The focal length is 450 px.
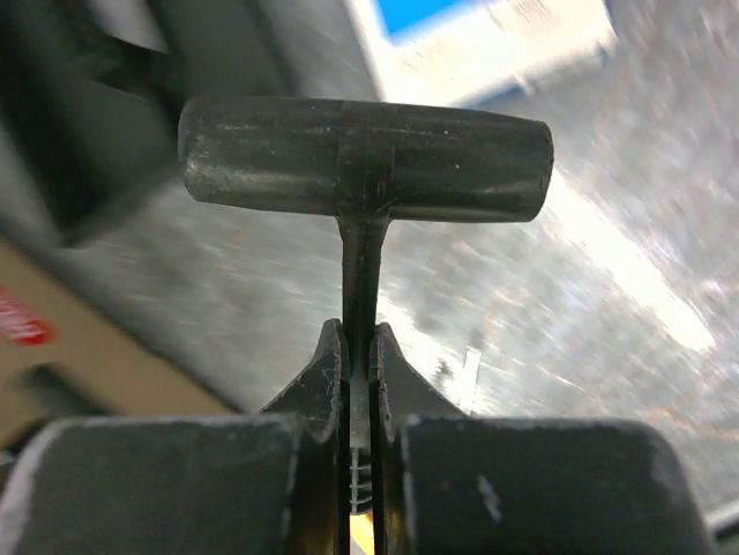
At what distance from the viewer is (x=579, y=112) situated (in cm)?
25.2

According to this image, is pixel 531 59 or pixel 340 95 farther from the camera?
pixel 340 95

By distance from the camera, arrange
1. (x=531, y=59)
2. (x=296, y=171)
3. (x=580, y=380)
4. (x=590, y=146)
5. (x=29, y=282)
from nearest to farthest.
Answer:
(x=296, y=171), (x=531, y=59), (x=590, y=146), (x=580, y=380), (x=29, y=282)

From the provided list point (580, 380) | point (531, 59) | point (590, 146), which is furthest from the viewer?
point (580, 380)

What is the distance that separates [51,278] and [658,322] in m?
0.459

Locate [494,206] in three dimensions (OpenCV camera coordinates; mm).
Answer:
(32, -18, 113)

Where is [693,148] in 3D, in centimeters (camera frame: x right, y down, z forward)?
(17.7, -7.1, 24.3)

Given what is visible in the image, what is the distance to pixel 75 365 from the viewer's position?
0.316m

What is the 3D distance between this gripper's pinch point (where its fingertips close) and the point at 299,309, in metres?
0.191

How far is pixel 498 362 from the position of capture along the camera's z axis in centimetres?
30.5

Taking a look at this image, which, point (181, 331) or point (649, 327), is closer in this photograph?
point (649, 327)

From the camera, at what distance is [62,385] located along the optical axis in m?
0.215

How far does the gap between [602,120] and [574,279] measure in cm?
9.2

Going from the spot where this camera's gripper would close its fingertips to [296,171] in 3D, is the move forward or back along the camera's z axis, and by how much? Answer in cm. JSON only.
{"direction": "back", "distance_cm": 4.1}

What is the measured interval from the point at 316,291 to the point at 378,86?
0.470 feet

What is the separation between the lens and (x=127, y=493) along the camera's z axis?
0.031m

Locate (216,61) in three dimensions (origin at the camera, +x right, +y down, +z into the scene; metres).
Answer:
(-0.100, -0.144, 0.297)

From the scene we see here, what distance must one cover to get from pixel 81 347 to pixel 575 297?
1.142 feet

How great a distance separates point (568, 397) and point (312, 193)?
258mm

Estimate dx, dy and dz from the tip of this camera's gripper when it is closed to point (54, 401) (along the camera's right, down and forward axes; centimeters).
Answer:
(-14.5, 4.0, 6.2)

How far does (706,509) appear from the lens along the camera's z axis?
0.967 ft

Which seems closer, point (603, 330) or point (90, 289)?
point (603, 330)

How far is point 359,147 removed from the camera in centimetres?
10.7

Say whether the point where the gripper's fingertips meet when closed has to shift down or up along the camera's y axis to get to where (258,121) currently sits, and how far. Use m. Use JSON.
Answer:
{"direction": "up", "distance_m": 0.055}

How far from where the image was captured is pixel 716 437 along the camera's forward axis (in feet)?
0.920

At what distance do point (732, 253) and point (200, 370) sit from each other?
0.376 m

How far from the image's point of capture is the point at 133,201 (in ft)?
1.133
